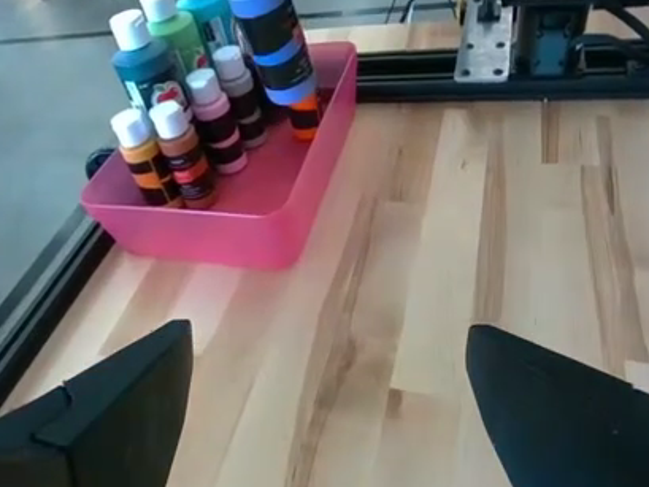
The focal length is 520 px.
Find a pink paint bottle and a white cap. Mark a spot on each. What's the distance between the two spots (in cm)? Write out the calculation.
Pink paint bottle: pixel (210, 103), depth ≈ 45.6 cm
White cap: pixel (129, 27), depth ≈ 40.3 cm
Gap across the image ≈ 7.2 cm
Depth gap = 45.6 − 40.3 = 5.3 cm
Distance = √(gap across the image² + depth gap²) = √(7.2² + 5.3²) = 8.9 cm
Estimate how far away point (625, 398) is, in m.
0.071
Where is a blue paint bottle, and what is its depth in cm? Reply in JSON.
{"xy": [203, 2], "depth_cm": 46.8}
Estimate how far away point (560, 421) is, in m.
0.076
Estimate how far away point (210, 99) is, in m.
0.454
